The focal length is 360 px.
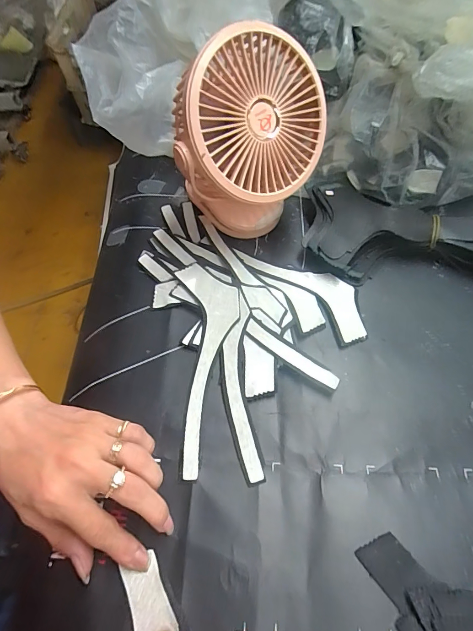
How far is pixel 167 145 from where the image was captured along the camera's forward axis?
1.325ft

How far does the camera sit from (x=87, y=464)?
0.739 feet

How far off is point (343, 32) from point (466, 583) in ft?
1.556

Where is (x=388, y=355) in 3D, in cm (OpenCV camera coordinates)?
(13.3, 3.5, 31.1)

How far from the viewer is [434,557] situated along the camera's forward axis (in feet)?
0.777

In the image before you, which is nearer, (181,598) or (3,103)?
(181,598)

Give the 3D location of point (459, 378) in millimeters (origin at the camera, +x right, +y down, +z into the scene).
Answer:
(187, 52, 298)

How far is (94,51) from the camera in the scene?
0.406m

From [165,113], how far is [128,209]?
0.111 meters

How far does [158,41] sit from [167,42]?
11 mm

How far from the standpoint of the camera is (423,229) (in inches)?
13.66

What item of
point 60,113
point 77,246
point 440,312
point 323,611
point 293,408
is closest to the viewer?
point 323,611

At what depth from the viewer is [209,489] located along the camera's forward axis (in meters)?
0.264

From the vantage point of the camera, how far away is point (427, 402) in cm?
28.8

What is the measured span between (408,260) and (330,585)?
287 mm

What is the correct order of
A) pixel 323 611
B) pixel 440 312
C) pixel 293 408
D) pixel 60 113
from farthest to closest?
pixel 60 113, pixel 440 312, pixel 293 408, pixel 323 611

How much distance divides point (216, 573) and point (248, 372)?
0.140 m

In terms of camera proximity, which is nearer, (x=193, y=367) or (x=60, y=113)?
(x=193, y=367)

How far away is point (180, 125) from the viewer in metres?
0.298

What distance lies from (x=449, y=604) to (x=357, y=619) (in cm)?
5.7

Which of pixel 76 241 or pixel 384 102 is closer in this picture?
pixel 384 102

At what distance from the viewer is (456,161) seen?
1.181 feet

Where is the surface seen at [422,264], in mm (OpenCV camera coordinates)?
(188, -51, 360)
